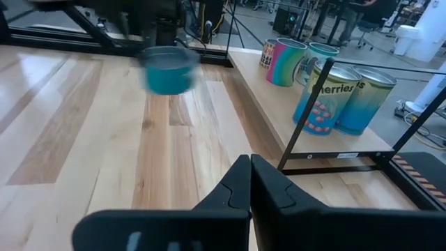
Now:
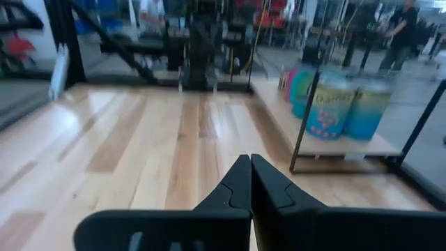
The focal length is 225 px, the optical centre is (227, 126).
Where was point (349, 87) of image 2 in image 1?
[352, 78]
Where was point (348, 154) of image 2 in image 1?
[342, 152]
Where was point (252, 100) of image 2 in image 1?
[229, 75]
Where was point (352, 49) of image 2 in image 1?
[323, 16]
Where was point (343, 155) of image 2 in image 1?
[336, 154]
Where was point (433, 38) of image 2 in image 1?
[396, 10]
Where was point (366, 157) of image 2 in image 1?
[358, 156]
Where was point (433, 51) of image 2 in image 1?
[394, 24]
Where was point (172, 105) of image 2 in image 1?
[134, 79]
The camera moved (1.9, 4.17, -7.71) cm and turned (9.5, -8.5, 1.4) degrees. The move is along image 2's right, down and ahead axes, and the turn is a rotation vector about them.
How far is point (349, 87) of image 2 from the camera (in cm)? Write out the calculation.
Match in image 1: (352, 78)
Lens distortion: small
Corrected for the turn = (352, 78) rotated by (-9.5, 8.5, -1.4) degrees = (395, 110)
Shift in x = 395 − 349 = 46 px
Pixels from centre = 395 − 227 = 168 px
Depth = (focal length × move right − pixels from centre × move ahead) / shift = (225 × 1.9 − 168 × (-7.71)) / 46 = (427.5 − (-1295.28)) / 46 = 1722.78 / 46 = 37.5 cm
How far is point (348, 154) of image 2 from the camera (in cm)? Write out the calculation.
Match in image 1: (342, 152)
Lens distortion: small
Corrected for the turn = (342, 152) rotated by (-9.5, 8.5, -1.4) degrees = (394, 192)
Shift in x = 394 − 348 = 46 px
Pixels from centre = 394 − 227 = 167 px
Depth = (focal length × move right − pixels from centre × move ahead) / shift = (225 × 1.9 − 167 × (-7.71)) / 46 = (427.5 − (-1287.57)) / 46 = 1715.07 / 46 = 37.3 cm
